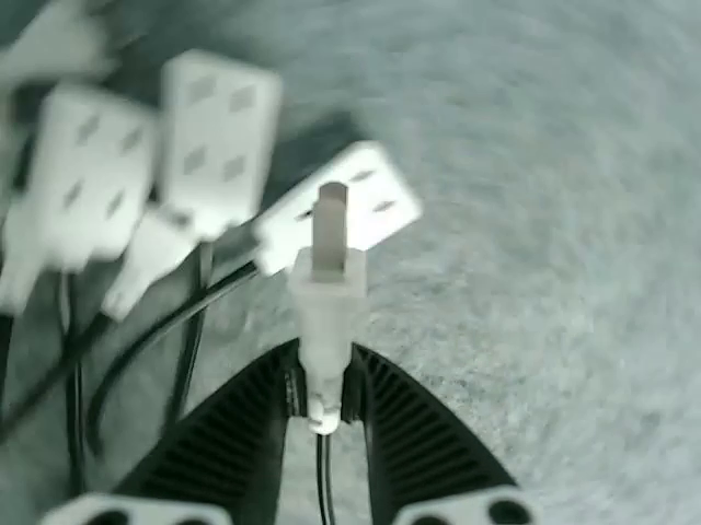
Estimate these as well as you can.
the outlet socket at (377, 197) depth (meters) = 0.162
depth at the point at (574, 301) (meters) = 0.192
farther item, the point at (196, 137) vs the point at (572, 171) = point at (572, 171)
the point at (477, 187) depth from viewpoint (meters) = 0.178
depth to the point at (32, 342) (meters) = 0.188
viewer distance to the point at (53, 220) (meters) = 0.148
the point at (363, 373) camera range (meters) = 0.114
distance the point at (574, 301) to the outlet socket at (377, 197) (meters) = 0.090
